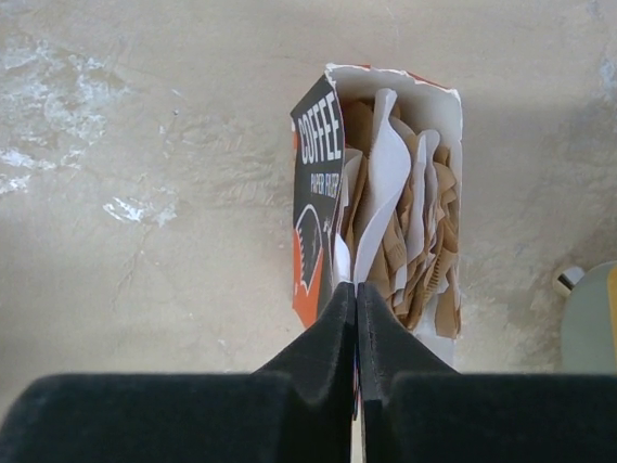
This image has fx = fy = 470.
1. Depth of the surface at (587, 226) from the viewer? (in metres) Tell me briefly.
Looks like 0.328 m.
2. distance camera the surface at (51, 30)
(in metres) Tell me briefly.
0.309 m from the camera.
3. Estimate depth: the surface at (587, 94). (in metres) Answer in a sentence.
That's 0.317 m.
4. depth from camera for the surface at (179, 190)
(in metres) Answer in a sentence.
It's roughly 0.322 m from the lens.
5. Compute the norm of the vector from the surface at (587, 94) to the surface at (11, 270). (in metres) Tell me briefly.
Approximately 0.410 m.
